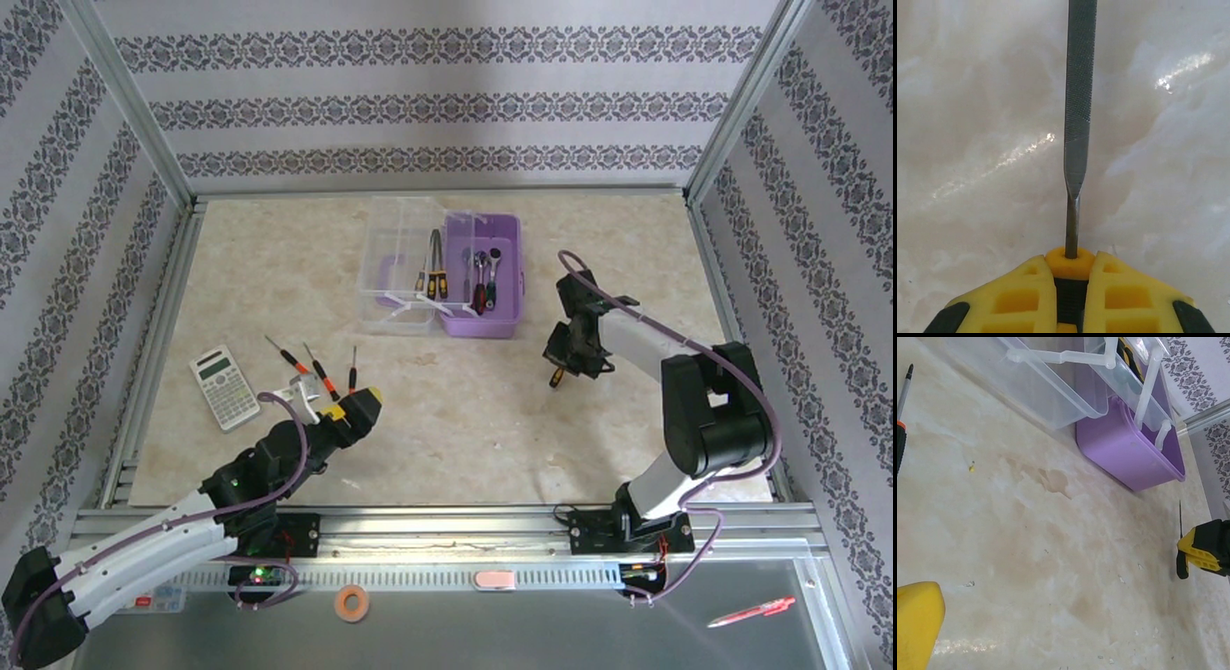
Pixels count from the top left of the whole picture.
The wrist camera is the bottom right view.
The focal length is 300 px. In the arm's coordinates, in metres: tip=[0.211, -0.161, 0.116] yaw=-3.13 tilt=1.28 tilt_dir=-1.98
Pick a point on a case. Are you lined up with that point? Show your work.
Case: pixel (1132, 453)
Going straight down, the gripper lands at: (918, 632)
Error right in the picture ≈ 0.145 m
Error up in the picture ≈ 0.196 m
Picture right, in the arm's axes = (cos(yaw), sin(yaw)) = (cos(-3.13), sin(-3.13)) = (-1.000, -0.012)
Picture up, in the arm's axes = (-sin(yaw), cos(yaw)) = (0.012, -1.000)
Move = error right × picture right + error up × picture up = 0.145 × (-1.000, -0.012) + 0.196 × (0.012, -1.000) = (-0.143, -0.198) m
New position = tip + move = (0.211, -0.161) + (-0.143, -0.198) = (0.068, -0.359) m
Length of the move = √((-0.143)² + (-0.198)²) = 0.244 m
Lined up (within 0.02 m)? 0.244 ≥ 0.02, so no
